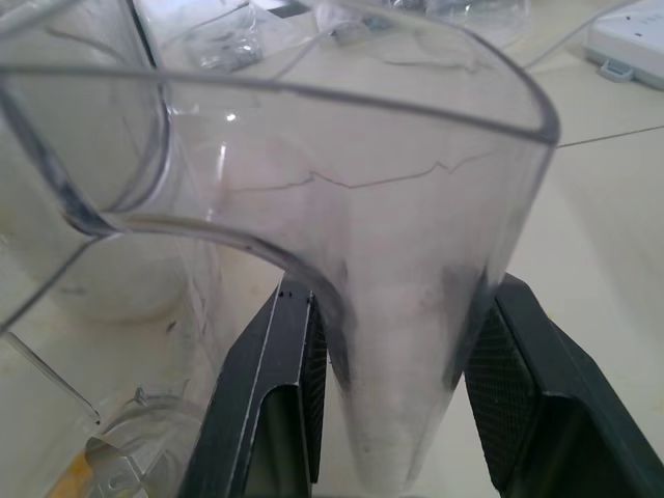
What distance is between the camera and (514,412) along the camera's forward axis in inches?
2.48

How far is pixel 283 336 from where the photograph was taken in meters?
0.066

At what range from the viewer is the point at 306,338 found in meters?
0.066

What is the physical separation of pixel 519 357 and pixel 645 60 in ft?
1.081

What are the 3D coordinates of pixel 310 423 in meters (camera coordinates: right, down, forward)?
(-0.003, 0.029, 0.066)

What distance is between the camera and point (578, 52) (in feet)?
1.061

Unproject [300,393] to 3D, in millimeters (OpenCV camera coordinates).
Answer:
(-4, 22, 60)

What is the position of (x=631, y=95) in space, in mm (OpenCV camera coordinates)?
(212, -106, 278)

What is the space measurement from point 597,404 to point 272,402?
4.7 cm

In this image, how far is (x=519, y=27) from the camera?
0.354m

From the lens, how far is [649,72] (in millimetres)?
282

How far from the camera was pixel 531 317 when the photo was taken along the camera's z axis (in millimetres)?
68

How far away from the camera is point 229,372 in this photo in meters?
0.061

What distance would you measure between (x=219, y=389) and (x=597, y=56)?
1.244ft

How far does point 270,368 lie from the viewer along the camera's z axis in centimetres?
6.1
